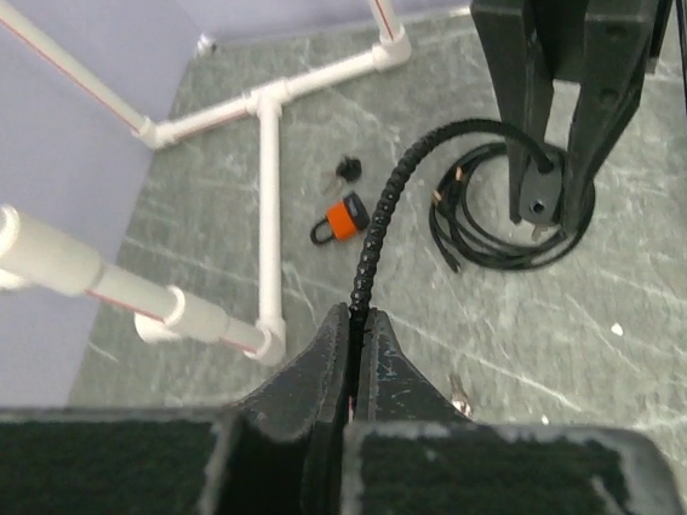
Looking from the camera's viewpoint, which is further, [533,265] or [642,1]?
[533,265]

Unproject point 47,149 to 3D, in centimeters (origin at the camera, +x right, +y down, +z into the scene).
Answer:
(-35.9, -13.1, 66.4)

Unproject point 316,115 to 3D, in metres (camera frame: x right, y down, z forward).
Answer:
(-0.034, -0.192, 0.713)

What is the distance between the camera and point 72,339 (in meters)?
0.693

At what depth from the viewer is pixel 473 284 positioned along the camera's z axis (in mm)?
531

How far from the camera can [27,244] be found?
0.998ft

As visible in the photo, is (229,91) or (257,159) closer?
(257,159)

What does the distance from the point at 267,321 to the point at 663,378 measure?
38.6 cm

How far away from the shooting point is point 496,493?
0.101 feet

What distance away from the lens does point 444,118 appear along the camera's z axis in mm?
630

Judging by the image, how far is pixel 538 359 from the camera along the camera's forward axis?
476mm

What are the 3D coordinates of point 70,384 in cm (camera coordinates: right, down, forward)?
(-34.3, 16.1, 68.7)

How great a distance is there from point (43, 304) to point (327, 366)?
66.6 cm

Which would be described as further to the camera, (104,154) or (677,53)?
(104,154)

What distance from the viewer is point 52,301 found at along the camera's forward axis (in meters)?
0.670

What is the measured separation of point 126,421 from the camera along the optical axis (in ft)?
0.118

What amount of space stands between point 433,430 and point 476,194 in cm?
56.1

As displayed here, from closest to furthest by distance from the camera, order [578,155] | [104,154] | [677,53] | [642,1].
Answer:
[642,1], [578,155], [677,53], [104,154]

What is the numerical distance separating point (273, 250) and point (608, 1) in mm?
489

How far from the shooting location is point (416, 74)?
0.676 m

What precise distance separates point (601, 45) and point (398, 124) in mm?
477

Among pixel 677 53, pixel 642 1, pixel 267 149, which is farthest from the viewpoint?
pixel 267 149
